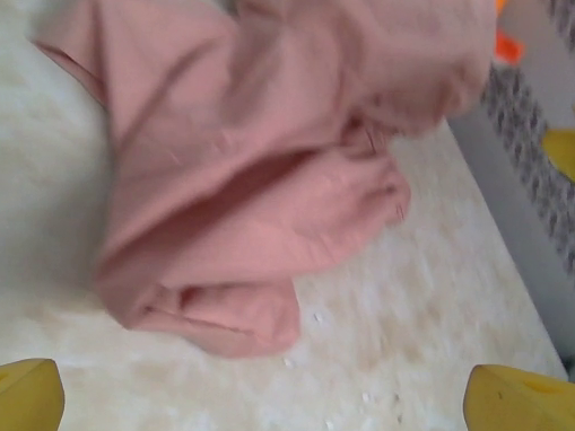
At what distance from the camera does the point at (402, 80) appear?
40.7 centimetres

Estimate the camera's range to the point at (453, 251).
55.4 centimetres

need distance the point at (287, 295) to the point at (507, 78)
59.4 centimetres

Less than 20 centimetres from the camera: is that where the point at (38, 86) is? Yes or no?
no

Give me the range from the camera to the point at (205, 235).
22.6 centimetres

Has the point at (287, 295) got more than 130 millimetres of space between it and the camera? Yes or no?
yes

